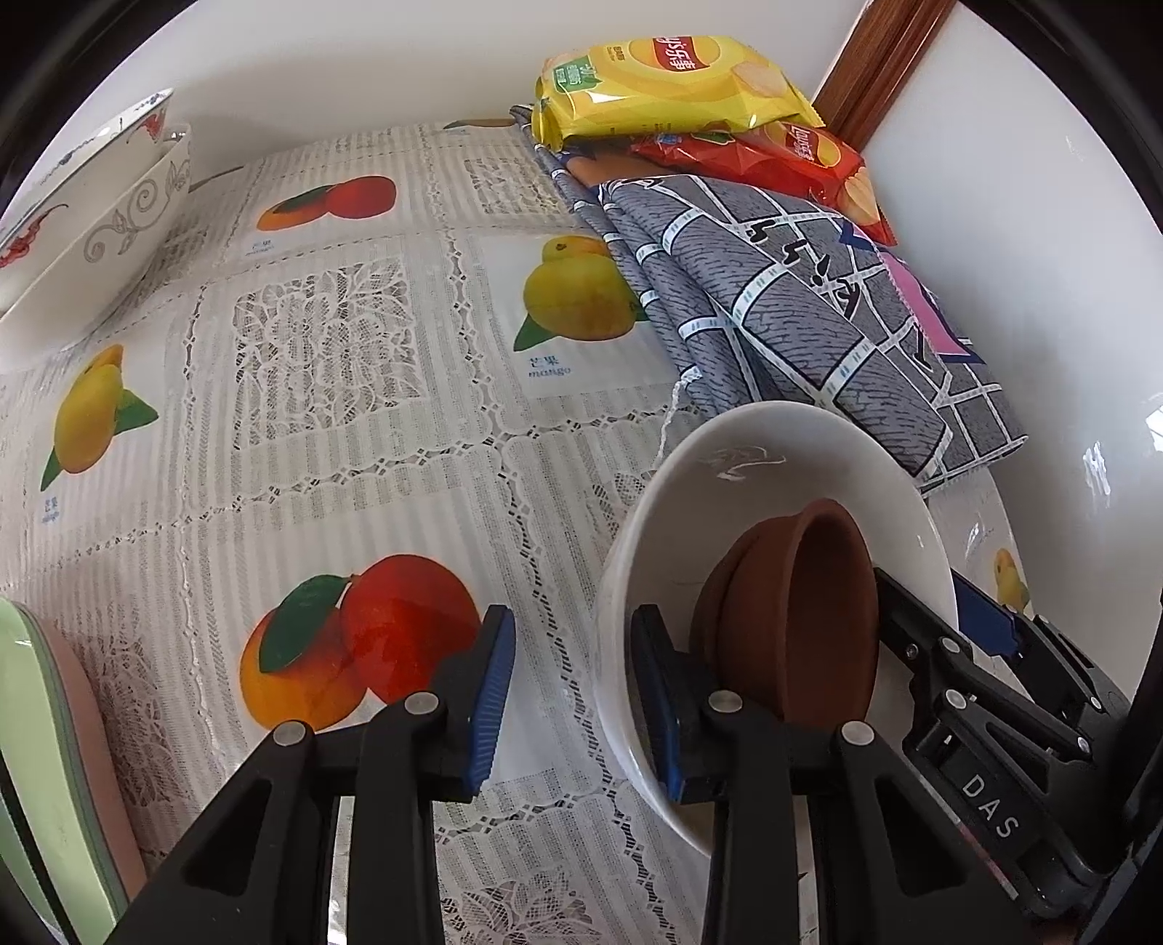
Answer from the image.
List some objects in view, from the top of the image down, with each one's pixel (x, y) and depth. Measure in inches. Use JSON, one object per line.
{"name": "red chip bag", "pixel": [791, 158], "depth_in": 8.4}
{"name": "gray patterned cloth", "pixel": [753, 294], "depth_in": 5.4}
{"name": "brown clay cup", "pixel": [823, 657], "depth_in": 4.4}

